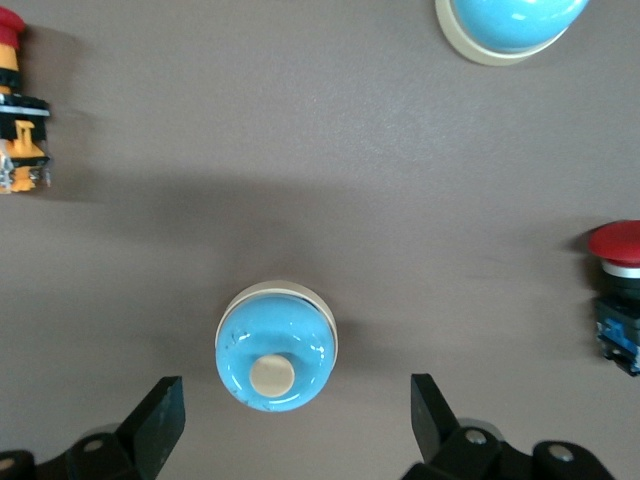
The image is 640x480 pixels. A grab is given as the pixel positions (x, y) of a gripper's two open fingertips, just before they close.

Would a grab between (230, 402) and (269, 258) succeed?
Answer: Yes

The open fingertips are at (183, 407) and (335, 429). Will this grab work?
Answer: No

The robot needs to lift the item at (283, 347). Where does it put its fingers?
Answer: [[195, 324], [353, 350]]

